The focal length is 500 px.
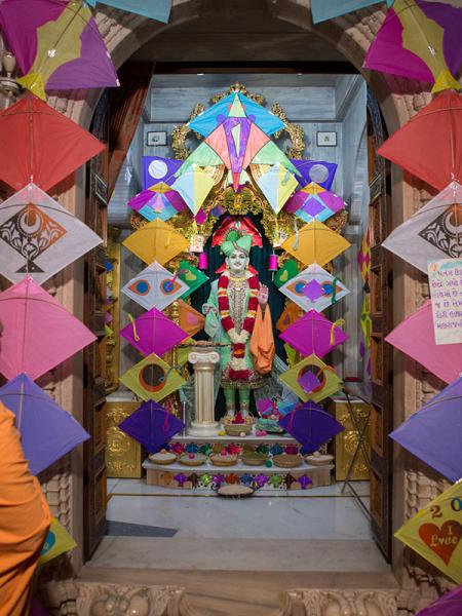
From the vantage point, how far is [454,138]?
8.27ft

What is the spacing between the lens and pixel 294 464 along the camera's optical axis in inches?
208

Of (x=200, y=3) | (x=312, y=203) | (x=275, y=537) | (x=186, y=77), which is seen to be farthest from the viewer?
(x=186, y=77)

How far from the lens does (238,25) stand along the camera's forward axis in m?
3.52

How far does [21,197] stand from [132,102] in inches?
70.2

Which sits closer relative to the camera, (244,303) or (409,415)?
(409,415)

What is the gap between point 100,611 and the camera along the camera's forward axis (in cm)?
257

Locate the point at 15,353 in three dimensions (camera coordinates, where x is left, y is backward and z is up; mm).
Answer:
(1095, -2543, -233)

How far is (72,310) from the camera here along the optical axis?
2789 millimetres

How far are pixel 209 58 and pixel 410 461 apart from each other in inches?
130

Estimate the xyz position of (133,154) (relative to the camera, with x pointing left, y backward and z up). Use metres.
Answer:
(1.43, -7.35, 2.26)

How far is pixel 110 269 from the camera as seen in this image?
7070 millimetres

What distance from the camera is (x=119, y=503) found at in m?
4.58

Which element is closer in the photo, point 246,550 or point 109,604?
point 109,604

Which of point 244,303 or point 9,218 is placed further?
point 244,303

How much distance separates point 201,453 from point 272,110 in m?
4.99

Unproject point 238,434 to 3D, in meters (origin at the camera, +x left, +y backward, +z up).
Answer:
(-0.09, -5.94, -1.51)

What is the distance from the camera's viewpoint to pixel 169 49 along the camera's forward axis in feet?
12.7

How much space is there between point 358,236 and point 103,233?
4.37m

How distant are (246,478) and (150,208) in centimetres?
354

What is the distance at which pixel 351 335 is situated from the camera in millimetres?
6871

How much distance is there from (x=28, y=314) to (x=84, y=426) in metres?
0.82

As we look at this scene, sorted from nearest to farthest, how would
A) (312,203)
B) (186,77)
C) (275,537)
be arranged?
(275,537)
(312,203)
(186,77)
